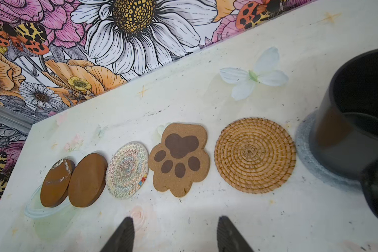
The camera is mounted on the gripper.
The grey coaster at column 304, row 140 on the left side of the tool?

no

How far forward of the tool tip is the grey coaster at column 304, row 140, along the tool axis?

127mm

